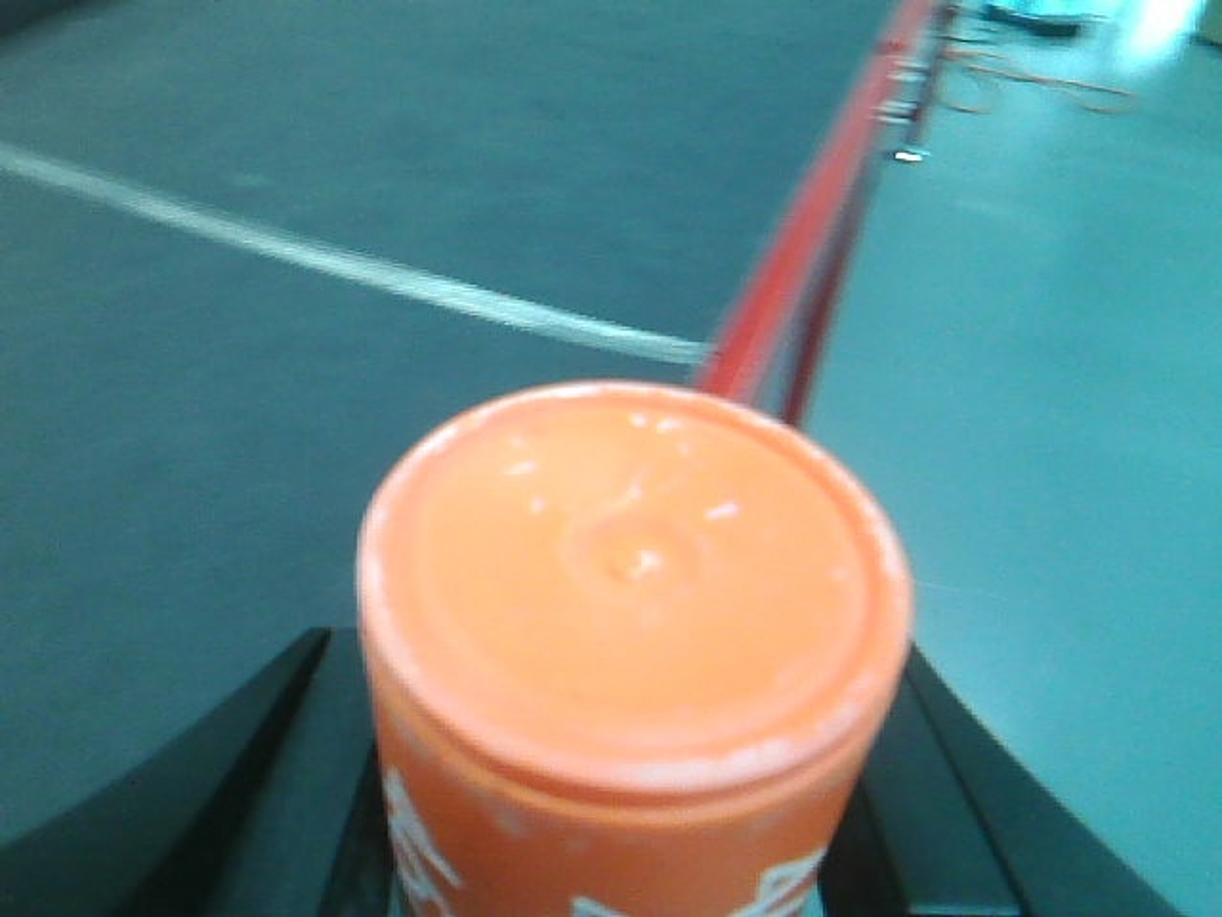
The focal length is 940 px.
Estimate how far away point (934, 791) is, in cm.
8.6
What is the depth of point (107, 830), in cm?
7.6
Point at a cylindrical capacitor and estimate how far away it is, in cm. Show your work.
Location: (634, 612)
Edges: (363, 649), (907, 649)
Apparent span = 907 − 363 = 544 px
Real span ≈ 4.8 cm
Distance from the camera = focal length × real span / apparent span = 940 × 4.8 / 544 = 8.3 cm
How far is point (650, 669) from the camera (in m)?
0.081
